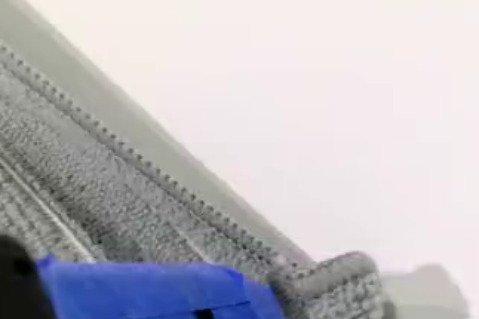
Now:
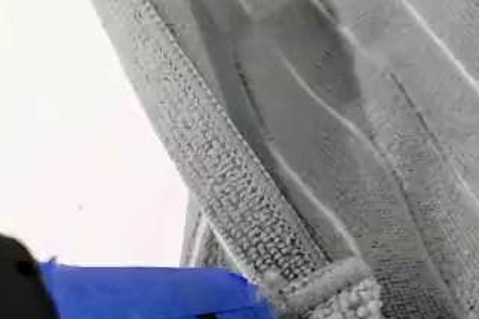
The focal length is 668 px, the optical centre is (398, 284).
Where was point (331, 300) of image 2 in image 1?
moved
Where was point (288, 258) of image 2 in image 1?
moved
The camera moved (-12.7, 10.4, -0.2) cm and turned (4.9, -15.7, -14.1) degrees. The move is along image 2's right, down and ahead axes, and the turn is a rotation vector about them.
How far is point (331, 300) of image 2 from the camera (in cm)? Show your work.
In image 1: it moved, so can't triangulate
Depth ≈ 12.6 cm
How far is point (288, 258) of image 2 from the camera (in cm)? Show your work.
In image 1: it moved, so can't triangulate
Depth ≈ 13.4 cm
